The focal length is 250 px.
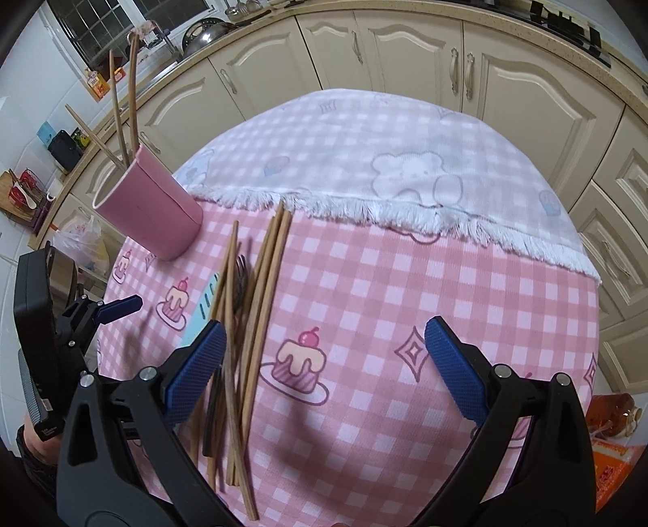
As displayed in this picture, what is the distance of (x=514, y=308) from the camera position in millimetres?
131

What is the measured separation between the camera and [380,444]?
118 millimetres

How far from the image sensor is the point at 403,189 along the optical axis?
7.53 inches

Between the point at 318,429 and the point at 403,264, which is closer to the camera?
the point at 318,429

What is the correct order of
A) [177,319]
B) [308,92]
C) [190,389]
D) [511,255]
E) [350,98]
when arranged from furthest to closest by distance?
[308,92], [350,98], [177,319], [511,255], [190,389]

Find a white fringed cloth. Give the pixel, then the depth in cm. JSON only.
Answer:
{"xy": [364, 162], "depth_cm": 22.2}

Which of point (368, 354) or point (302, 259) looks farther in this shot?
point (302, 259)

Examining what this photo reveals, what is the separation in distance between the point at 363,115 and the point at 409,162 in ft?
0.31

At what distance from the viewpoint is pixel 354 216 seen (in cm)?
19.3

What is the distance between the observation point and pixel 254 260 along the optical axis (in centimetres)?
20.8

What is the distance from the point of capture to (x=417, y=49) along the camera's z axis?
50.2cm

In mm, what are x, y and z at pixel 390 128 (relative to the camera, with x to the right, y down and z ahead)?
(67, -128, 236)

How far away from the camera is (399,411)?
4.94 inches

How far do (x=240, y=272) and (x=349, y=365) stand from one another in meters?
0.12

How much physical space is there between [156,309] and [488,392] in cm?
28.1

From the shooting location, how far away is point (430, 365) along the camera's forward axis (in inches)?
5.28

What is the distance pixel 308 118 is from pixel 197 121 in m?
0.90

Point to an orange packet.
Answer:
(607, 458)

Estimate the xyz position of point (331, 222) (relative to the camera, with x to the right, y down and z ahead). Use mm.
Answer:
(4, -22, 203)
